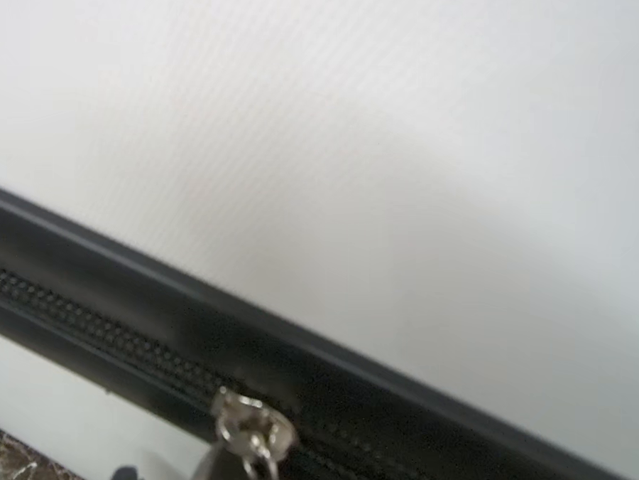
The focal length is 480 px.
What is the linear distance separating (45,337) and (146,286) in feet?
0.092

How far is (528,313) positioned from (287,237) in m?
0.028

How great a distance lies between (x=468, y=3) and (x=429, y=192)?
1.8cm

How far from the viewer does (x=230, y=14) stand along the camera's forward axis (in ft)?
0.167

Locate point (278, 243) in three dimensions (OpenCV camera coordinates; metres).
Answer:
(-0.006, 0.000, 0.064)

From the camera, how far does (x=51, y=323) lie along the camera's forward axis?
0.078 metres

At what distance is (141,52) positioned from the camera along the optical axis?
53 millimetres

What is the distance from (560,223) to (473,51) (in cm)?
1.9

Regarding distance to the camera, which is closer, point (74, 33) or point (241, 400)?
point (74, 33)

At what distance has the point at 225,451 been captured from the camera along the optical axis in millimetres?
81

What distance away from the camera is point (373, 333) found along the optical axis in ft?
0.229

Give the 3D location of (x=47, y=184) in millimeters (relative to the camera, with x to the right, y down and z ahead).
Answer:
(-40, -8, 63)

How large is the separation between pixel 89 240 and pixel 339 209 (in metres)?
0.037

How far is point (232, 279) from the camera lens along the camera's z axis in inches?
2.68

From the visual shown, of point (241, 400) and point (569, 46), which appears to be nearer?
point (569, 46)

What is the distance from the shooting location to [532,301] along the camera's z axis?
63mm

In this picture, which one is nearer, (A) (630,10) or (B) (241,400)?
(A) (630,10)

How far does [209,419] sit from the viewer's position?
0.269 ft

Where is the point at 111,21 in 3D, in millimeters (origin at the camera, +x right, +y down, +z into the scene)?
(-25, -24, 52)

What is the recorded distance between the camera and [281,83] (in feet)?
0.177

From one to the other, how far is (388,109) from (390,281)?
0.069 ft
